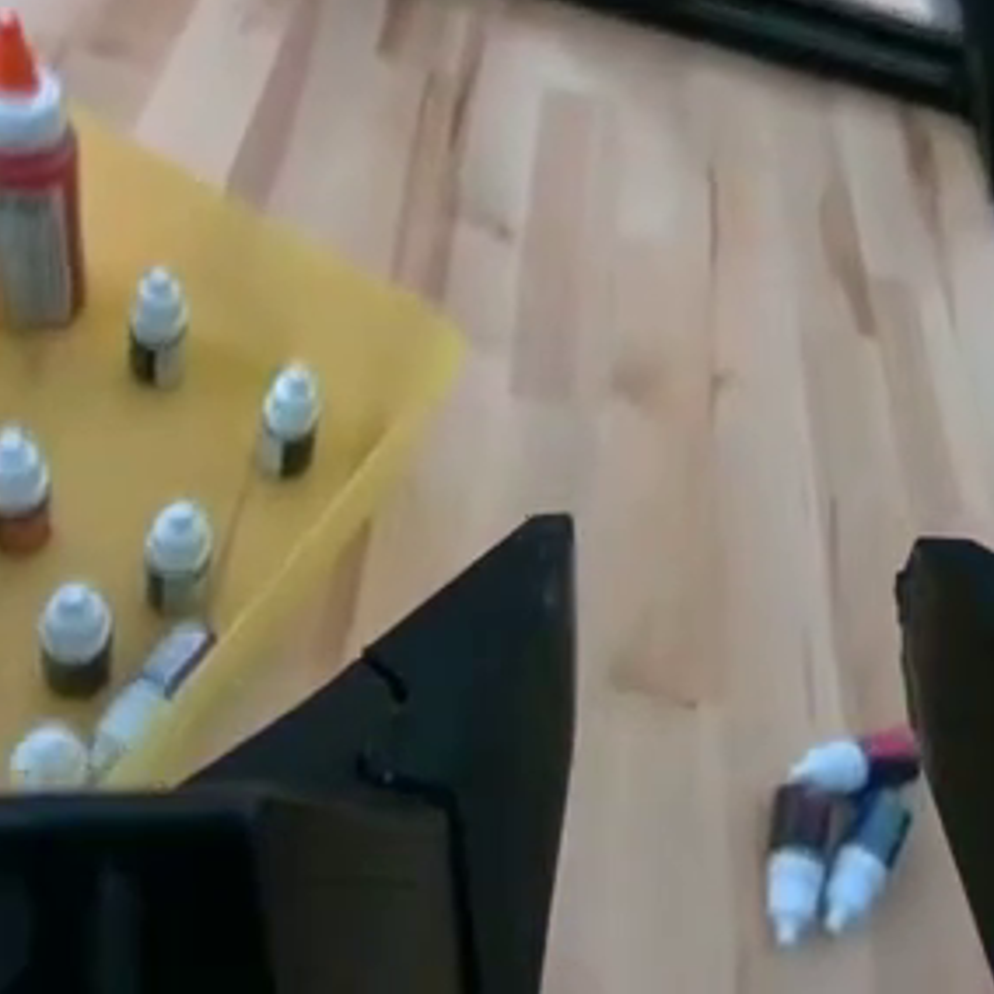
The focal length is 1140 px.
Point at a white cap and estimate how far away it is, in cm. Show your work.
Location: (15, 470)
Opposite edges: (14, 425), (14, 512)
Apparent size = 512 − 425 = 87 px
Physical size ≈ 2.6 cm
Depth = focal length × physical size / apparent size = 1140 × 2.6 / 87 = 34.1 cm
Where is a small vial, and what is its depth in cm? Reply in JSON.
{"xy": [75, 614], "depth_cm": 30.8}
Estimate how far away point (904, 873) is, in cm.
38.0
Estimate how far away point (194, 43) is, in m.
0.536
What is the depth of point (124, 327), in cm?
42.1
